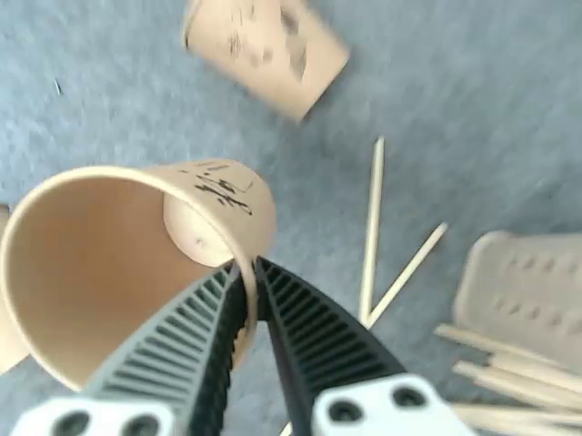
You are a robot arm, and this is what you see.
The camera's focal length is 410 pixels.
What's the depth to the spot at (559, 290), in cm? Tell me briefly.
The depth of the spot at (559, 290) is 20.6 cm.
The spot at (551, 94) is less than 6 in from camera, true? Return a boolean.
False
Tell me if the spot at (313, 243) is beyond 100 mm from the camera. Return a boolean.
True
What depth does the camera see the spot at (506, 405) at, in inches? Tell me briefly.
The spot at (506, 405) lies at roughly 11.5 in from the camera.
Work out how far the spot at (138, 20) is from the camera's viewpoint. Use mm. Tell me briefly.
The spot at (138, 20) lies at roughly 298 mm from the camera.
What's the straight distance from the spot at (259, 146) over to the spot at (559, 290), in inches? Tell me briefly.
Between the spot at (259, 146) and the spot at (559, 290), the distance is 7.9 in.
